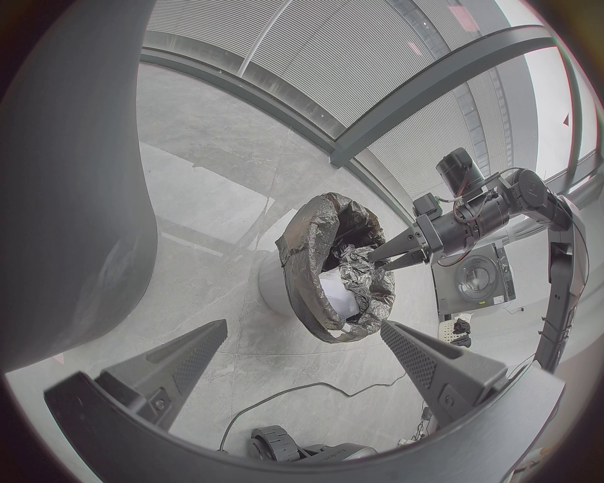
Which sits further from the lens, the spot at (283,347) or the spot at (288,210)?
the spot at (288,210)

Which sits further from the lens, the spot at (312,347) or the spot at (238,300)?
the spot at (312,347)

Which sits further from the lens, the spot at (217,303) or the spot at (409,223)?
the spot at (409,223)

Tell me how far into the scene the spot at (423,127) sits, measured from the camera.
approximately 0.653 metres

